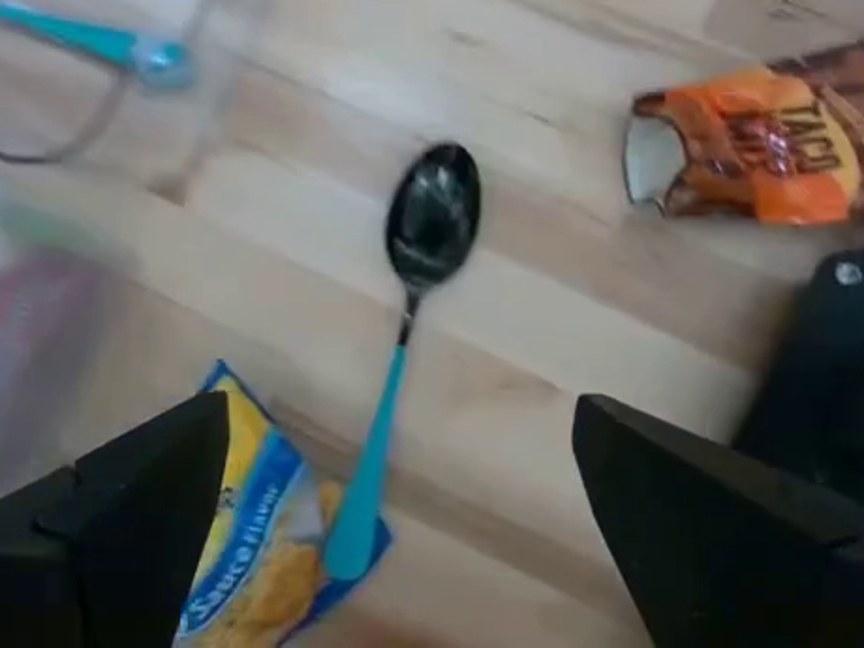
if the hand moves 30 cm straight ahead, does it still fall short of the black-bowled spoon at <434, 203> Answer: no
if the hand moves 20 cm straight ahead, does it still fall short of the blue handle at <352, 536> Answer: no
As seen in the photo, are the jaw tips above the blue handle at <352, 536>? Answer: yes
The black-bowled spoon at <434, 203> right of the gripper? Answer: yes
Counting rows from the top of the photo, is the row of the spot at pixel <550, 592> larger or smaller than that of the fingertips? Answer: larger
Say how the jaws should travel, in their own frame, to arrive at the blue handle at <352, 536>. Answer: 0.9 cm to the left, 14.4 cm down, 13.6 cm forward
